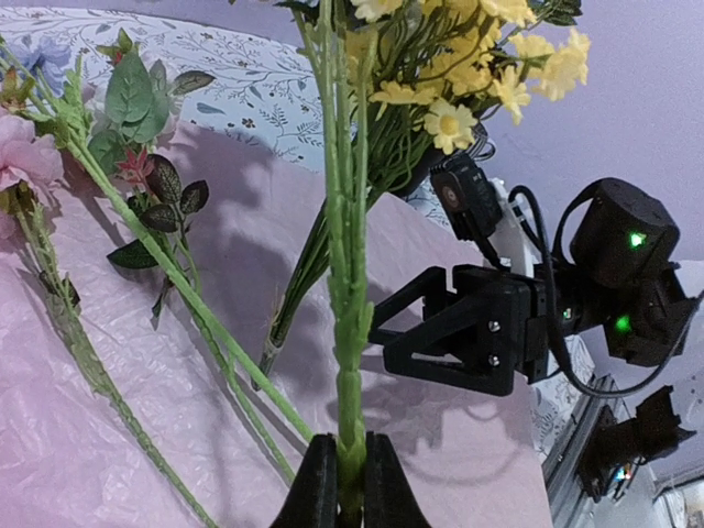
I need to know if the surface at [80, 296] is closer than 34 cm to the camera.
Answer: yes
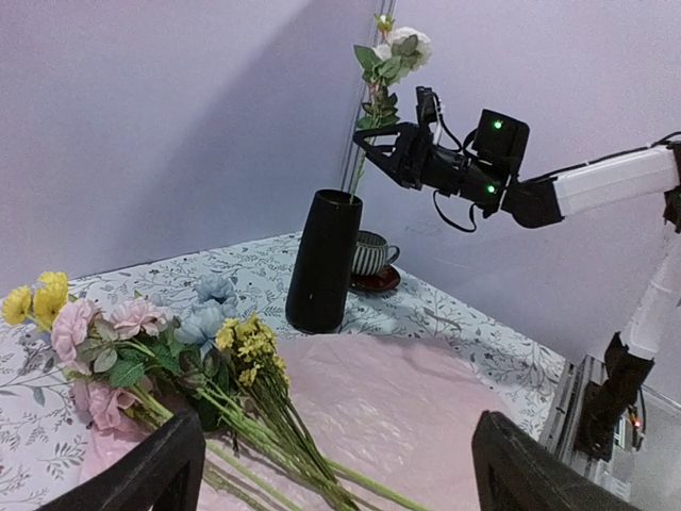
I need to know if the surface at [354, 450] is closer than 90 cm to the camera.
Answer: yes
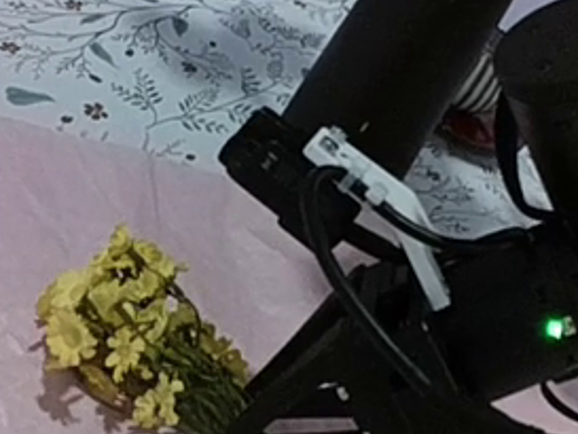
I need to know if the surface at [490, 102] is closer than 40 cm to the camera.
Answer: no
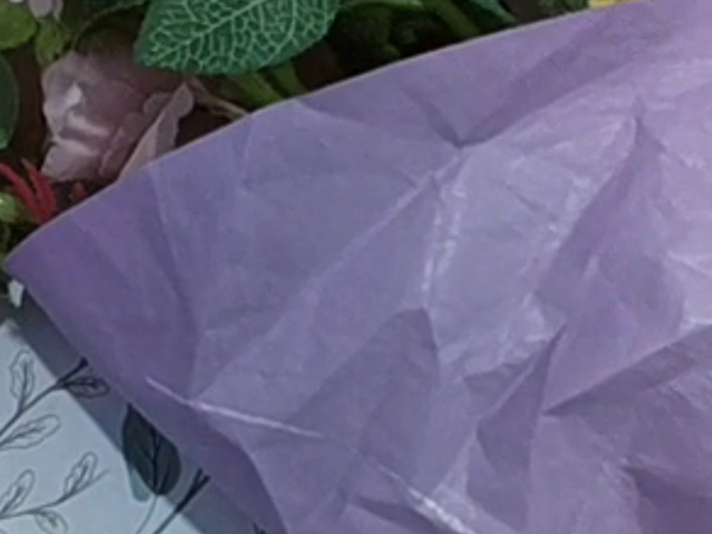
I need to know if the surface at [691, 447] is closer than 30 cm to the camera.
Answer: yes
